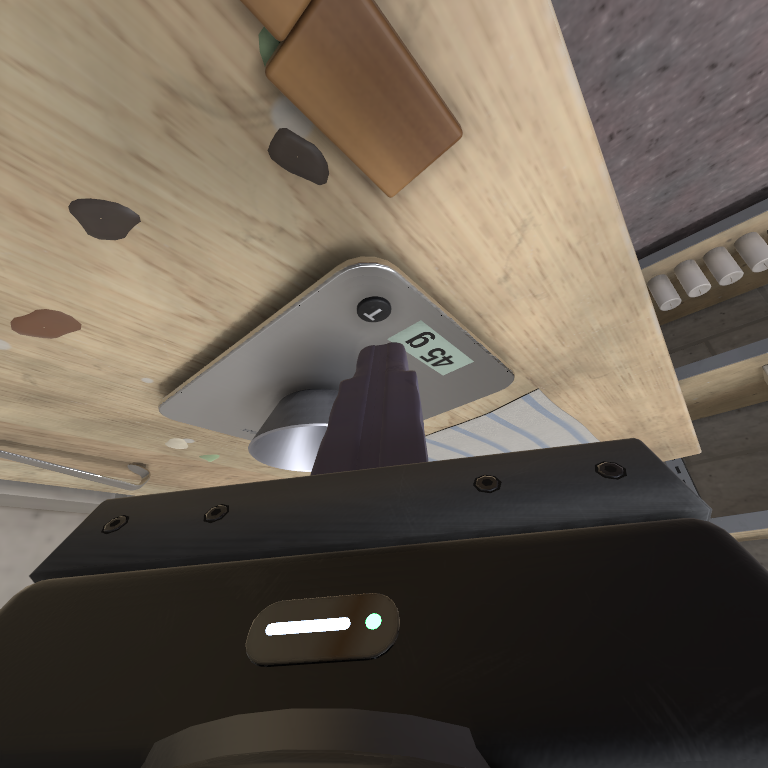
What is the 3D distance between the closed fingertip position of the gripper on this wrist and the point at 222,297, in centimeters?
9.9

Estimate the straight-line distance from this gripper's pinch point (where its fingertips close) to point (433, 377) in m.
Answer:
0.09

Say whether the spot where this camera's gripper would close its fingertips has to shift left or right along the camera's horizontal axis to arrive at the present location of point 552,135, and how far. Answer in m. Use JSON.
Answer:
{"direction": "right", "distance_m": 0.063}

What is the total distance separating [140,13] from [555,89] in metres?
0.13

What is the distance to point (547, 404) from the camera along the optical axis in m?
0.36

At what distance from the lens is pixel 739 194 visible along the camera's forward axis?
120.5cm

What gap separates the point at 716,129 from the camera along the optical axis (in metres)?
1.02

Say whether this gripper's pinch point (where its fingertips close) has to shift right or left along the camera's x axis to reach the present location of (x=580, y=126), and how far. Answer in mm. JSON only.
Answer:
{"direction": "right", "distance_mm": 73}

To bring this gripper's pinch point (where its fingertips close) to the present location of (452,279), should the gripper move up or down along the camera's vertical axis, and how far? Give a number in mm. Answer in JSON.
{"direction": "up", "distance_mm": 49}

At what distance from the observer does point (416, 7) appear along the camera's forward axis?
0.11 metres

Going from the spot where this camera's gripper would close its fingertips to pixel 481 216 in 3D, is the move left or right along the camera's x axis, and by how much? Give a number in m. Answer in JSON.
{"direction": "right", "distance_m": 0.044}

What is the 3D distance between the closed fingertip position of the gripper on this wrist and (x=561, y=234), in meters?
0.11

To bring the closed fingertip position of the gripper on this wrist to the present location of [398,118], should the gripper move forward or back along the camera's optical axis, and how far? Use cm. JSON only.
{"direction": "back", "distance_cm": 5.6}

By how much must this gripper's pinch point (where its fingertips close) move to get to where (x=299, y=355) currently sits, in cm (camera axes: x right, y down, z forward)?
(-5.1, -0.9, 4.4)

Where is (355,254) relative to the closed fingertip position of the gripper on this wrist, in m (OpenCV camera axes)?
(-0.015, -0.056, 0.003)

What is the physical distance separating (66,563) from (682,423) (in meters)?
0.54

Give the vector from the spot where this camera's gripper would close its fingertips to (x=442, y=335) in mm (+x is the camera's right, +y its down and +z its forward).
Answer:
(33, -20, 37)

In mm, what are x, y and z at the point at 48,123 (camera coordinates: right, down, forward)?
(-114, -89, 130)

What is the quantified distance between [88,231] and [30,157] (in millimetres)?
32

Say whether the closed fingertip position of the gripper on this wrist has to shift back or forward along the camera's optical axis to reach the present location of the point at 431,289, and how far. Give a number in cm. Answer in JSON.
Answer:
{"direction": "forward", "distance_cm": 2.8}
